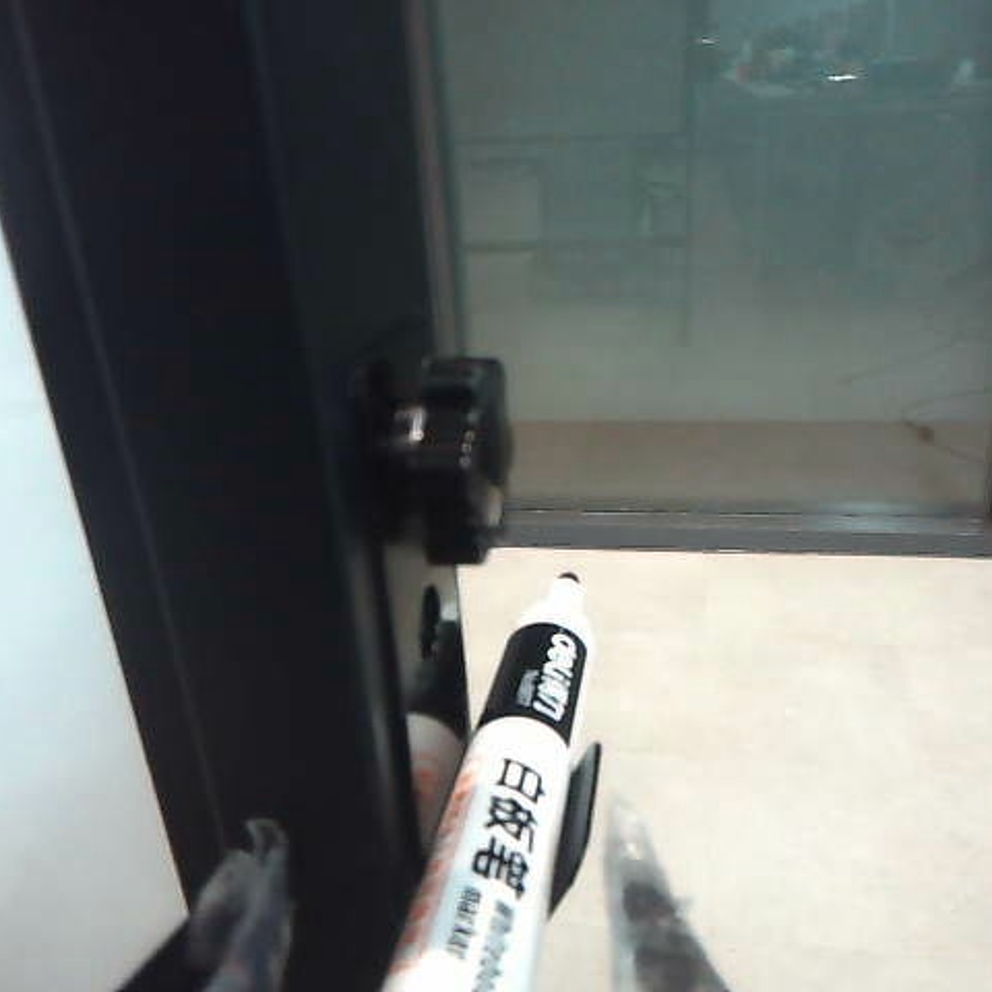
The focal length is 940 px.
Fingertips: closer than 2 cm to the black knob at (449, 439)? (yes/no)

No.

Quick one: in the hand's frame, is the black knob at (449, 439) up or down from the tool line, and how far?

3.7 cm up.

